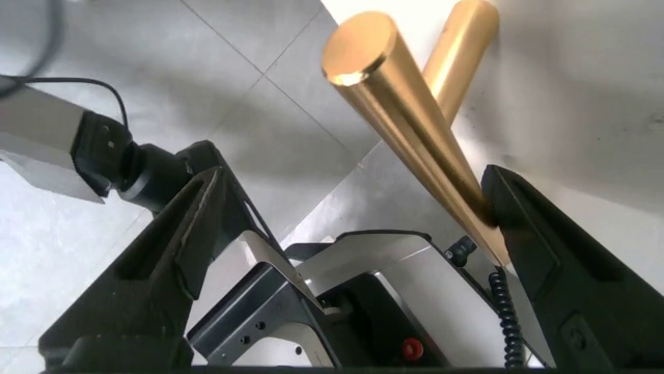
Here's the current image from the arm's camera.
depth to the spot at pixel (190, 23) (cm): 57.6
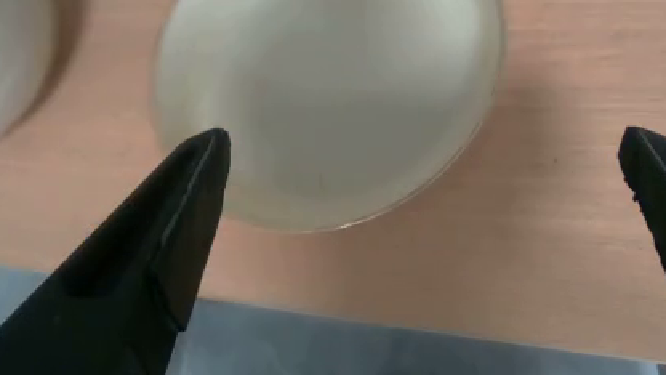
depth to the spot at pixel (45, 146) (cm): 29.2
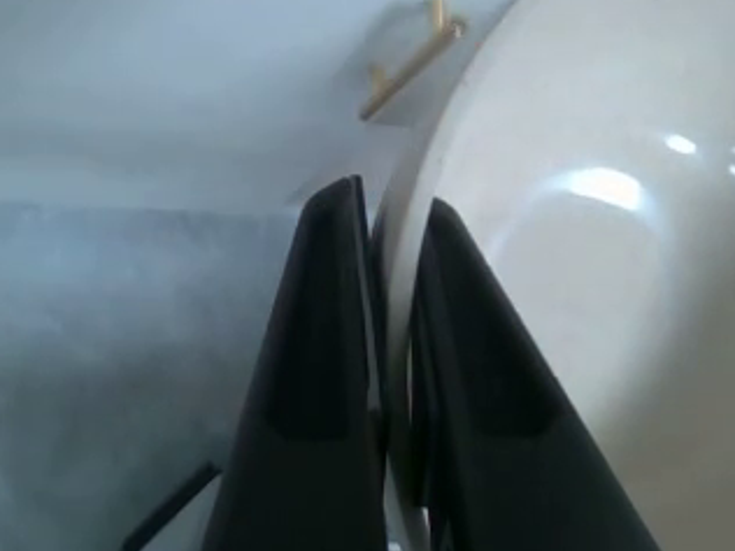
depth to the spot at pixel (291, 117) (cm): 59.3
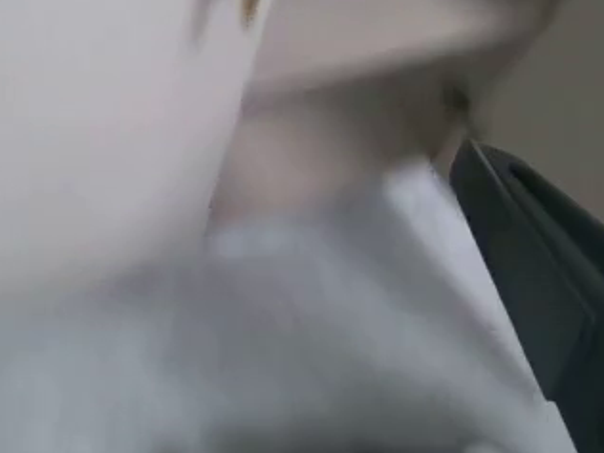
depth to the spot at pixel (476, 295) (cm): 103.9
